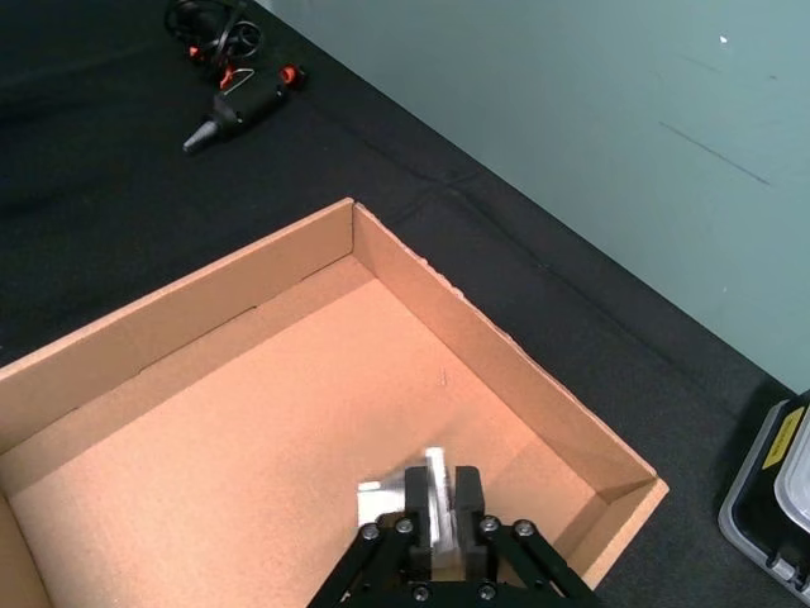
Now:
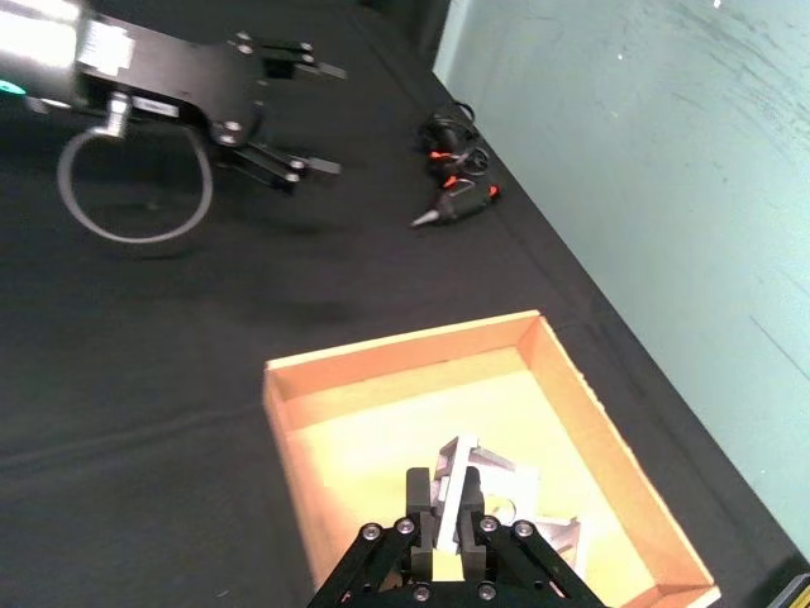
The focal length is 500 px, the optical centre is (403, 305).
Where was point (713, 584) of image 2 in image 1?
[656, 475]
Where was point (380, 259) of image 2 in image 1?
[148, 207]
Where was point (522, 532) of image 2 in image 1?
on the gripper
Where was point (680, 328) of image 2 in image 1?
[594, 167]
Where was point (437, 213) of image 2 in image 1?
[213, 123]
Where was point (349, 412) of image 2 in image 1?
[118, 426]
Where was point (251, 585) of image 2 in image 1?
out of view
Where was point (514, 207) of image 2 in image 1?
[329, 87]
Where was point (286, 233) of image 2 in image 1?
[1, 218]
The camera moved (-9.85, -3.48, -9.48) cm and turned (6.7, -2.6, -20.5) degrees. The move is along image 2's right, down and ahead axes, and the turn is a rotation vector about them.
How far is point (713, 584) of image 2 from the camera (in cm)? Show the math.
Same point in image 1: (656, 475)
Lens distortion: small
Corrected for the turn = (656, 475) rotated by (-6.7, 2.6, 20.5) degrees = (607, 637)
Parallax in x = 607 - 713 = -106 px
Pixels from centre = 607 - 403 = 204 px
Depth = (focal length * move right - pixels from centre * move ahead) / parallax = (500 * (-9.85) - 204 * (-9.48)) / (-106) = (-4925 - (-1933.92)) / (-106) = -2991.08 / (-106) = 28.2 cm
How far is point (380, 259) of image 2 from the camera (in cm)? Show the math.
Same point in image 1: (148, 207)
Lens distortion: small
Corrected for the turn = (148, 207) rotated by (-6.7, 2.6, 20.5) degrees = (219, 192)
Parallax in x = 219 - 380 = -161 px
Pixels from centre = 219 - 403 = -184 px
Depth = (focal length * move right - pixels from centre * move ahead) / parallax = (500 * (-9.85) - (-184) * (-9.48)) / (-161) = (-4925 - 1744.32) / (-161) = -6669.32 / (-161) = 41.4 cm
